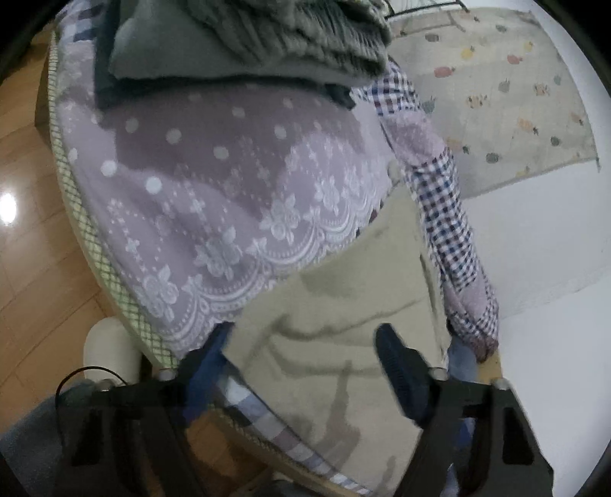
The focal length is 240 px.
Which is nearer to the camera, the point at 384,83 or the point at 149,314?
the point at 149,314

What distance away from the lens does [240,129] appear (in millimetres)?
121

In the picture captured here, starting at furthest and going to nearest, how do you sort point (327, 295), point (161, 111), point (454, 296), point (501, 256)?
1. point (501, 256)
2. point (454, 296)
3. point (327, 295)
4. point (161, 111)

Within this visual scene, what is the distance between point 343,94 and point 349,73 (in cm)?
6.5

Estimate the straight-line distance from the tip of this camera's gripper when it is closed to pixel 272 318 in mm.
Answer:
17

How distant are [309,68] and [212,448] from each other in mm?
946

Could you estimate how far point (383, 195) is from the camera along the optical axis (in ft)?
0.824

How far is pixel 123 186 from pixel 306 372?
15.9cm

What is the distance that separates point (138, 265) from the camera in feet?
0.327

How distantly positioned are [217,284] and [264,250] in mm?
32

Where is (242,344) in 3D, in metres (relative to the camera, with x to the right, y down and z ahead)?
(-0.031, 0.043, 0.119)

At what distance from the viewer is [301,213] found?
14.5cm

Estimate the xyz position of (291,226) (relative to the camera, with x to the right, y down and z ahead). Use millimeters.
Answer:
(-5, -23, 140)

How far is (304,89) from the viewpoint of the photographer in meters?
0.164

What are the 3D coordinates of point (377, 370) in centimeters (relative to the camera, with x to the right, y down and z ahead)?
(6.8, 9.3, 18.6)

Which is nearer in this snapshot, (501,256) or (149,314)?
(149,314)

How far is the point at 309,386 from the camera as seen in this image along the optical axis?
0.496ft

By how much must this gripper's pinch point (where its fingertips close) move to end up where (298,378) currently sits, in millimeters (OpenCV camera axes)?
(-1, 42, 16)

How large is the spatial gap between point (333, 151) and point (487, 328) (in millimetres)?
1413

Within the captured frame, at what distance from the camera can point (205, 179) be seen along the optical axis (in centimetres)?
11.2

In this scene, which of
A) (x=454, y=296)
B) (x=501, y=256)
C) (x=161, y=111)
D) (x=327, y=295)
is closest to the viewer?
(x=161, y=111)

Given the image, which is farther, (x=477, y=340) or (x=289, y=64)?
(x=477, y=340)

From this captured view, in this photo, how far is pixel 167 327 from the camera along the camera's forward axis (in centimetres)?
10.9

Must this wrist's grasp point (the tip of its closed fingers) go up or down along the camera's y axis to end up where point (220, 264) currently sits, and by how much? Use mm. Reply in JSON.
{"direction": "up", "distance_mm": 35}

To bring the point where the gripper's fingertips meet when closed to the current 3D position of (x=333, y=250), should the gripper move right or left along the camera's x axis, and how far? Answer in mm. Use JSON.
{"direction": "right", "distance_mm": 23}

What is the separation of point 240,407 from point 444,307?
1258mm

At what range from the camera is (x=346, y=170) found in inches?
7.50
